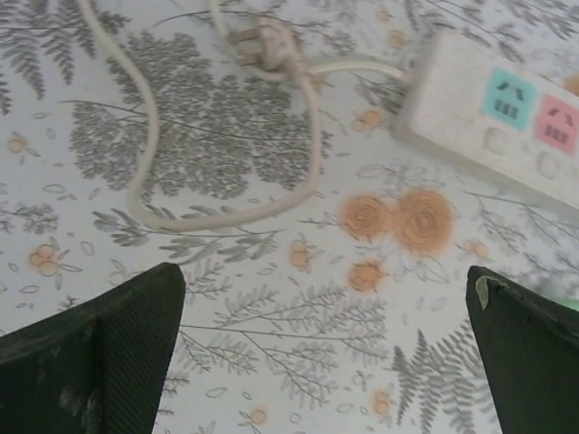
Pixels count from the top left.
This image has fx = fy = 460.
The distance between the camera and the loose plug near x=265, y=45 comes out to 0.275 m.
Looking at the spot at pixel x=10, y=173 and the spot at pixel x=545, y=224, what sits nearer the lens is the spot at pixel x=10, y=173.
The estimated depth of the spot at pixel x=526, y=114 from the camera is 0.299 m.
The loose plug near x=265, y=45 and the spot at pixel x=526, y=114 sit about 0.179 m from each other.
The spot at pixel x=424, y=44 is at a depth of 0.325 m.
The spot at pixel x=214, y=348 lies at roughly 0.278 m from the camera.
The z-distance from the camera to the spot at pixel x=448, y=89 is 0.290 m.
